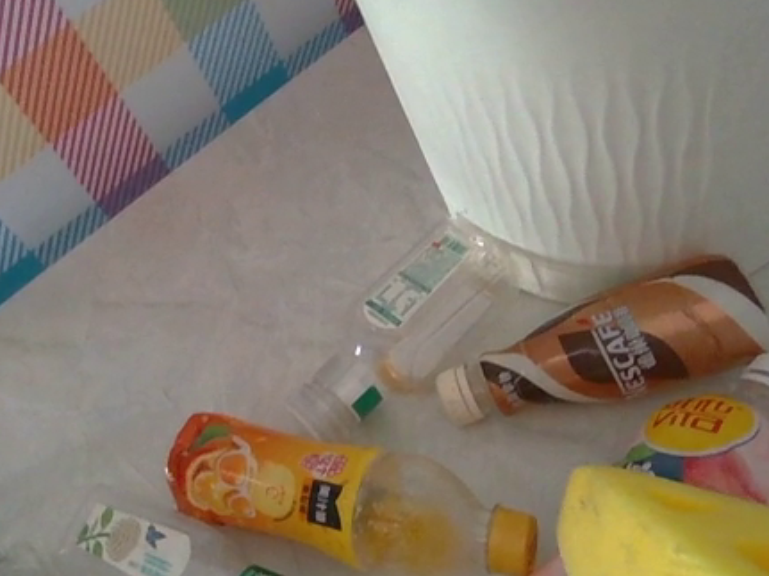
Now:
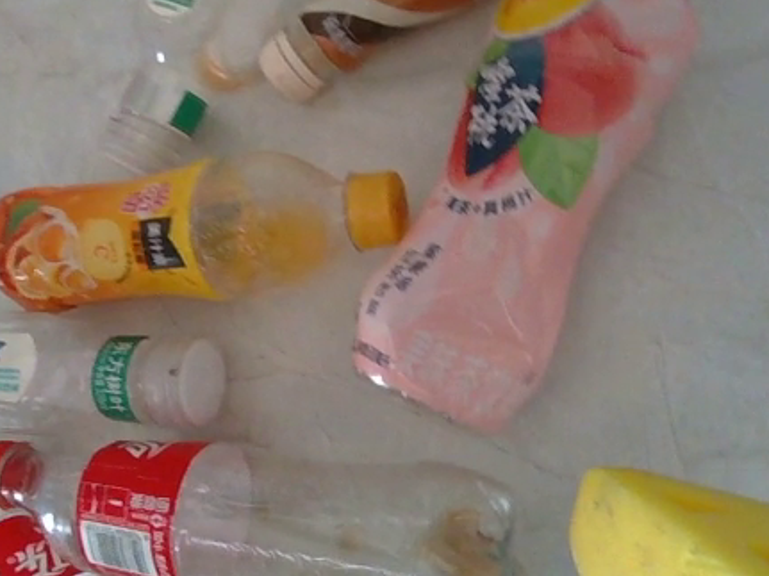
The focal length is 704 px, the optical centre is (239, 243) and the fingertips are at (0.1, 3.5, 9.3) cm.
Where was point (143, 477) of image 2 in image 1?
out of view
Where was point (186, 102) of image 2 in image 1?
[368, 393]
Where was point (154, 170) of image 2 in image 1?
[326, 437]
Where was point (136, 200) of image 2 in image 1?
[315, 461]
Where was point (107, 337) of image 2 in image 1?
[249, 564]
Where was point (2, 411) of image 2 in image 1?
out of view
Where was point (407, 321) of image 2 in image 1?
out of view
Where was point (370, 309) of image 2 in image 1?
out of view
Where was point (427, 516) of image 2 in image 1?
out of view
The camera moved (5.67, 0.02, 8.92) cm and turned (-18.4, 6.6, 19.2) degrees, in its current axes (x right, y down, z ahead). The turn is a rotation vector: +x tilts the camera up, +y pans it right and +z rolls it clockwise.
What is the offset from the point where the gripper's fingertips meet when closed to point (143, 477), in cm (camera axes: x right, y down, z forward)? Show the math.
In image 1: out of view, so can't triangulate
Estimated depth ≈ 26.9 cm
Right of the camera = (x − centre x) × depth ÷ focal length = (143 − 239) × 26.9 ÷ 704 = -3.7 cm
Down from the camera = (y − centre y) × depth ÷ focal length = (477 − 243) × 26.9 ÷ 704 = 8.9 cm
From the fingertips = (right, down, depth) − fingertips = (-3.7, 8.9, 26.9) − (0.1, 3.5, 9.3) = (-3.8, 5.4, 17.6) cm
Between the fingers? no
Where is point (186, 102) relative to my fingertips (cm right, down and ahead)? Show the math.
In image 1: (368, 393)
Lens distortion: small
Corrected for the turn = (368, 393) rotated by (18.4, -6.6, -19.2) degrees = (289, 132)
Parallax in x = 289 − 186 = 103 px
Pixels from centre = 289 − 239 = 50 px
Depth = (focal length × move right − pixels from centre × move ahead) ÷ parallax = (704 × 5.67 − 50 × 8.92) ÷ 103 = (3991.68 − 446) ÷ 103 = 3545.68 ÷ 103 = 34.4 cm
Right of the camera = (x − centre x) × depth ÷ focal length = (186 − 239) × 34.4 ÷ 704 = -2.6 cm
Down from the camera = (y − centre y) × depth ÷ focal length = (102 − 243) × 34.4 ÷ 704 = -6.9 cm
From the fingertips = (right, down, depth) − fingertips = (-2.6, -6.9, 34.4) − (0.1, 3.5, 9.3) = (-2.7, -10.4, 25.1) cm
Between the fingers? no
